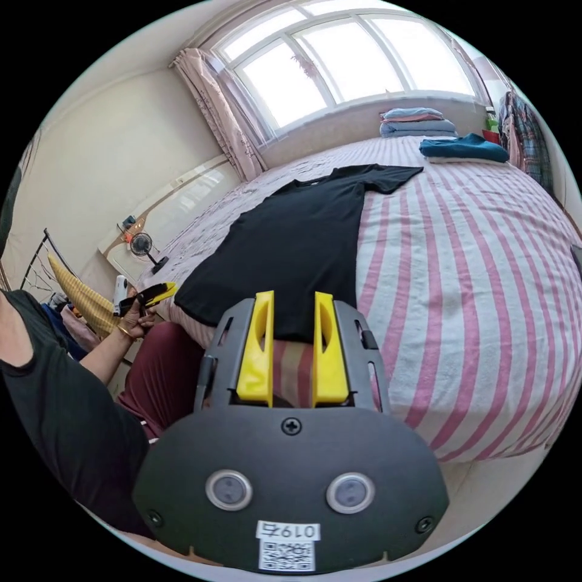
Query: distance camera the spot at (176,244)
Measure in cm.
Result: 140.4 cm.
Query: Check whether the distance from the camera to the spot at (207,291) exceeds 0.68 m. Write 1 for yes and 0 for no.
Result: 0
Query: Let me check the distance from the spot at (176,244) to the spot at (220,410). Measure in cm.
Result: 184.3 cm.
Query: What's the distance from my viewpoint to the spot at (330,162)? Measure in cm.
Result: 89.1 cm.
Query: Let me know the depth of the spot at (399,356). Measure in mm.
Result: 142 mm.
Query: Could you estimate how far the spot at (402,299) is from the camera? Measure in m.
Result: 0.177 m.
